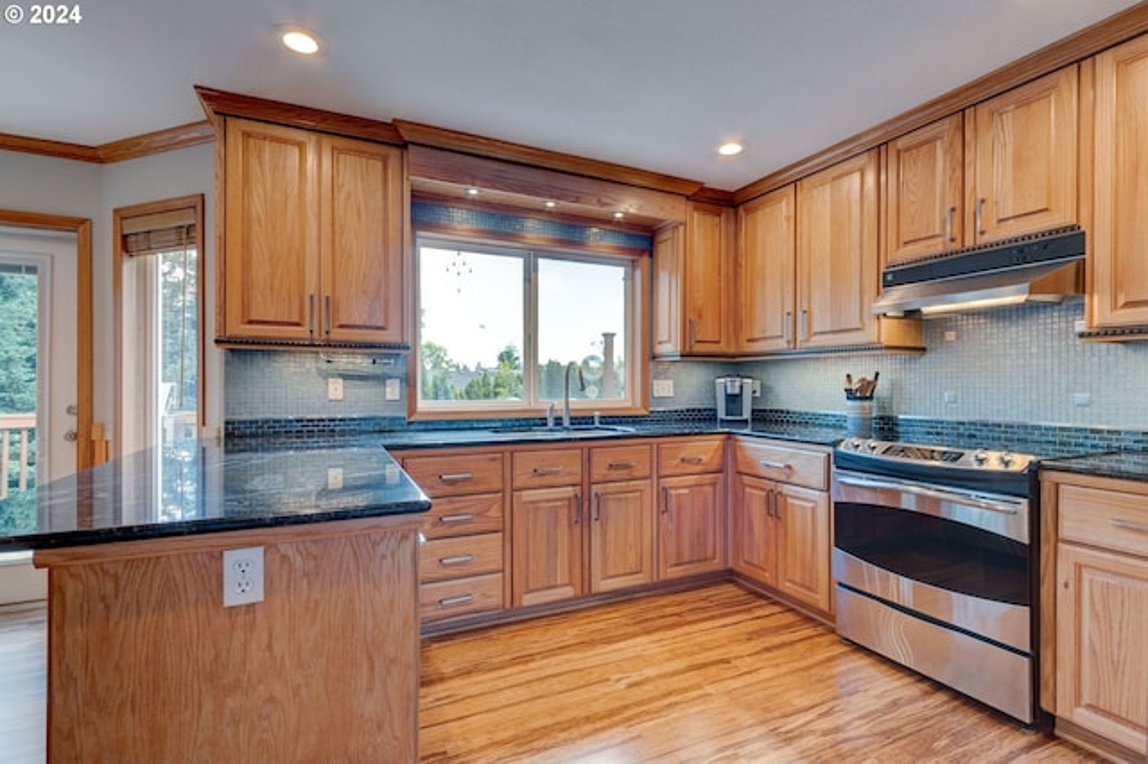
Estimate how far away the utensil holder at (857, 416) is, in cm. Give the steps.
Edge pixels: (859, 399), (859, 437)
Actual size ≈ 20.0 cm
Apparent size = 437 − 399 = 38 px
Focal length ≈ 560 px
Depth = focal length × actual size / apparent size = 560 × 20.0 / 38 = 294.7 cm
